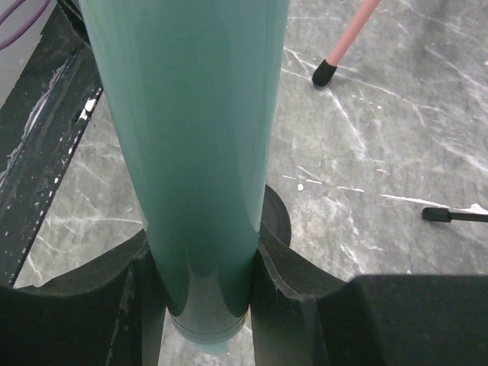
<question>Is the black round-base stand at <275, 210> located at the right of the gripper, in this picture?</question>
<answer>Yes</answer>
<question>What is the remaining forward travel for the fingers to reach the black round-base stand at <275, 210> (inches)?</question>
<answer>4.0</answer>
